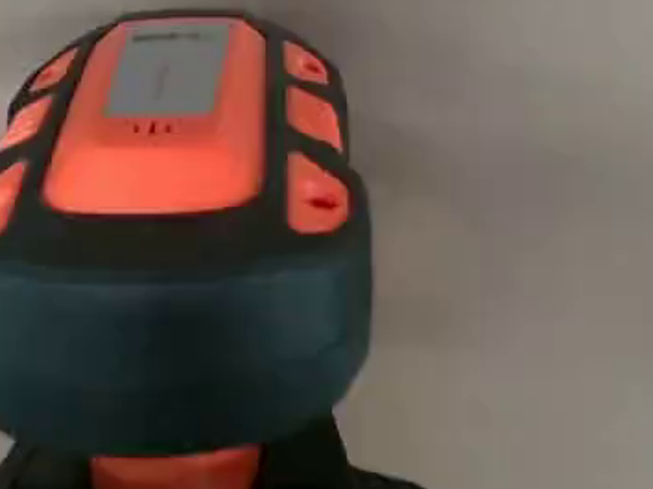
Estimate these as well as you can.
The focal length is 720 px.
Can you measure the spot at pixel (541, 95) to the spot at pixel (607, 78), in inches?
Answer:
0.7 inches
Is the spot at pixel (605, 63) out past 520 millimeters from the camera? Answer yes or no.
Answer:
no
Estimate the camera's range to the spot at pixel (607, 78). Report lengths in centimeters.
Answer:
21.3 centimeters
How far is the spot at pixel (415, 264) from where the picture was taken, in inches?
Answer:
9.3 inches
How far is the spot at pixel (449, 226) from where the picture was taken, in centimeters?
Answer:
23.1 centimeters
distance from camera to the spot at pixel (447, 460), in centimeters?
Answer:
27.3 centimeters
